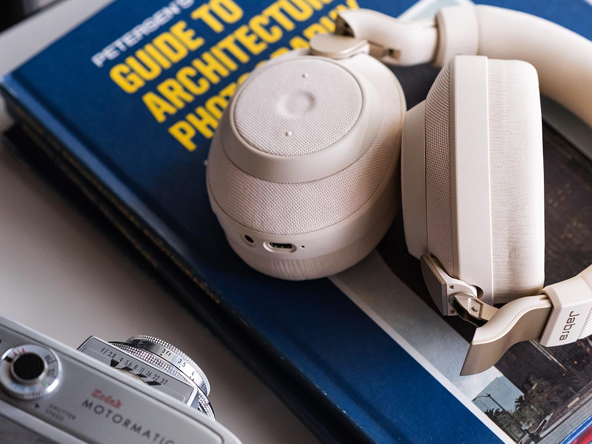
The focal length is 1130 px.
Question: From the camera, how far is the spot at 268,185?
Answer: That's 422 mm.

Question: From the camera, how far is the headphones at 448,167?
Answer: That's 401 mm.

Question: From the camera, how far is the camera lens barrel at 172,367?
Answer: That's 402 mm.

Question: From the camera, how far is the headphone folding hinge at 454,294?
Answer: That's 410 mm.

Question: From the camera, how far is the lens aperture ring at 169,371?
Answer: That's 398 mm.

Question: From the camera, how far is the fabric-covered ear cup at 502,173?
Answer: That's 397 mm.

